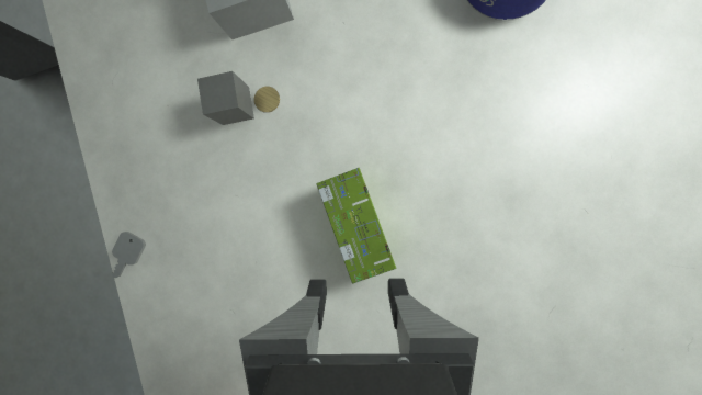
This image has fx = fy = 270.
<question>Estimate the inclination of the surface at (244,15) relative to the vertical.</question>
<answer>0 deg</answer>
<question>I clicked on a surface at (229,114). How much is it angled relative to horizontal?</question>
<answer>89 deg</answer>
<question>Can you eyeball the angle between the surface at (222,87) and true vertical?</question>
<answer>90 deg</answer>
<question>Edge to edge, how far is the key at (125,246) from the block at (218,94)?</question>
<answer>14 cm</answer>
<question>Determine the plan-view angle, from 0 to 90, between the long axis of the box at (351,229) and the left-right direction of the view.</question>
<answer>70 deg</answer>
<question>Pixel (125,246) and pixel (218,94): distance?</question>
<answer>18 cm</answer>
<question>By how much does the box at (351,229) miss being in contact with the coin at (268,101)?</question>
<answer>9 cm</answer>
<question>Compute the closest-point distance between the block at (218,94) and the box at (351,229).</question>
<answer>10 cm</answer>
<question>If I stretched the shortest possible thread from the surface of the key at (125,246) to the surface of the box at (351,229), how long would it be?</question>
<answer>19 cm</answer>
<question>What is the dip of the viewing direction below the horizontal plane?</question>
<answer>85 deg</answer>
